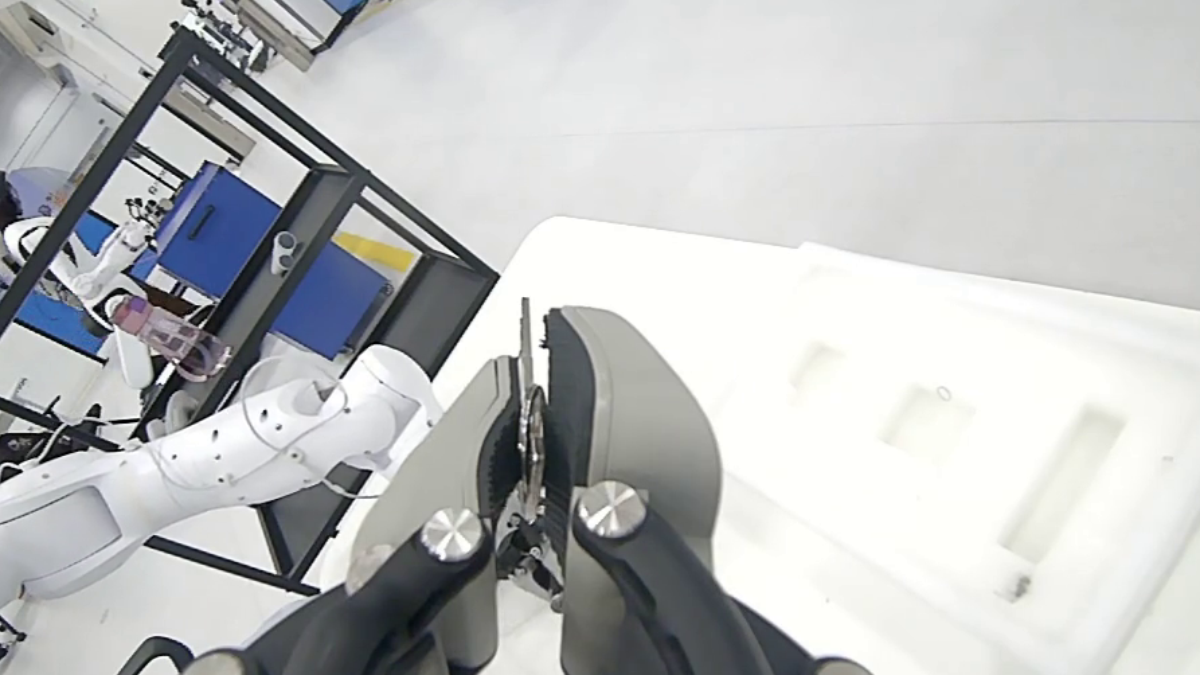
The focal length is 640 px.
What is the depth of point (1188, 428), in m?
0.335
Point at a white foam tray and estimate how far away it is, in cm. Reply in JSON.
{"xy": [1017, 453], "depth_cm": 38.7}
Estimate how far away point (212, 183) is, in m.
2.052
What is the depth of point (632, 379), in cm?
10.4
